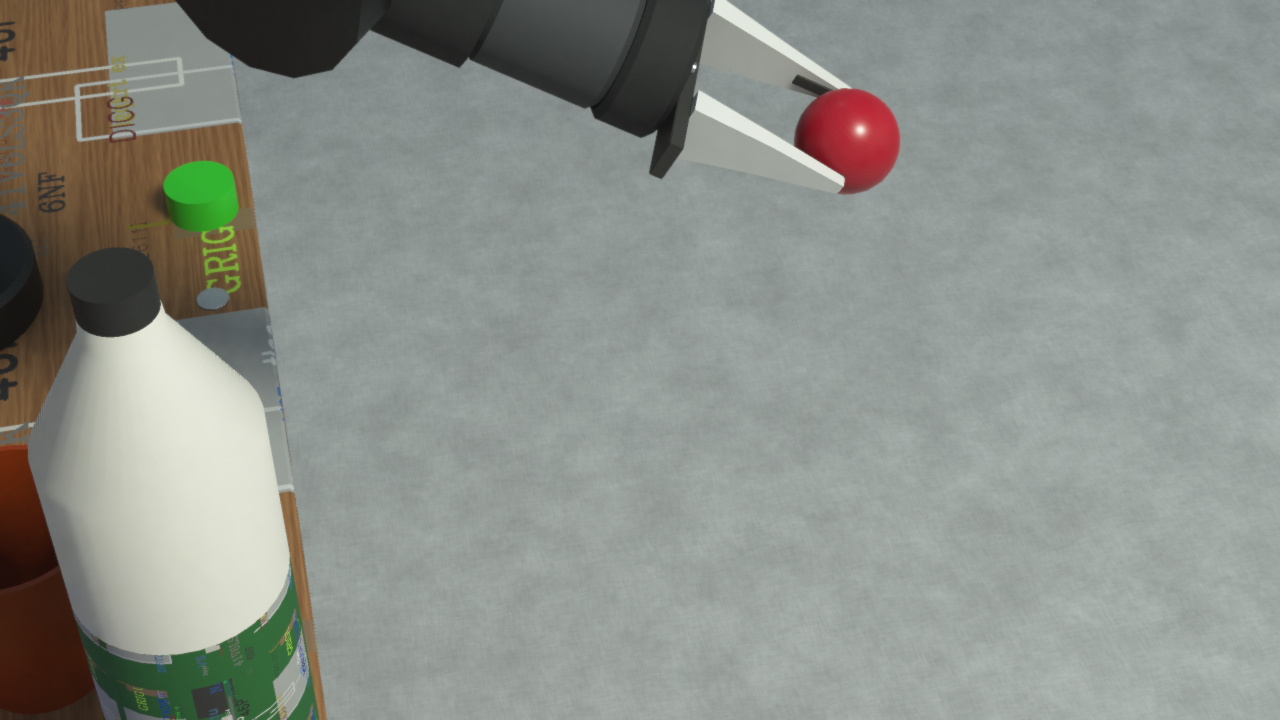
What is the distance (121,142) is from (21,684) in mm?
449

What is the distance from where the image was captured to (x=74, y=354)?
2.369ft

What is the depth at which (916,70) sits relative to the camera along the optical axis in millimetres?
2554

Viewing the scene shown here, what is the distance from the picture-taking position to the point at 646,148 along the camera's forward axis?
2437mm

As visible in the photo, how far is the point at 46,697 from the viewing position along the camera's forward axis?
3.095 feet

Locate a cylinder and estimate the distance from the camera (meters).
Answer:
(201, 196), 1.201 meters

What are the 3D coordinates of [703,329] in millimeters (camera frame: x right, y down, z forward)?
(69, -33, 2202)

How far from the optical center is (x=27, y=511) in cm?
95.9

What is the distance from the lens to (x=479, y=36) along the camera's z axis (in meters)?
0.757

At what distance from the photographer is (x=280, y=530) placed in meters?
0.795

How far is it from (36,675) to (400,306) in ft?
4.323

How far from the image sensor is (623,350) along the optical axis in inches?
85.73

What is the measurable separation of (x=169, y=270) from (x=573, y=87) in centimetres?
48.1

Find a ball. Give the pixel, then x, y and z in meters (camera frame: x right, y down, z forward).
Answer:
[850, 137], at (0.083, -0.087, 0.797)

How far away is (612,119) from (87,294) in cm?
21.2

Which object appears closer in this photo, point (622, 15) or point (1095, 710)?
point (622, 15)

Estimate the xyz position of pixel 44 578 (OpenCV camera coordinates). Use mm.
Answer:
(-259, 95, 880)

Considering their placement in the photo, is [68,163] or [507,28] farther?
[68,163]

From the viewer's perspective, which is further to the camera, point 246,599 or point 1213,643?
point 1213,643
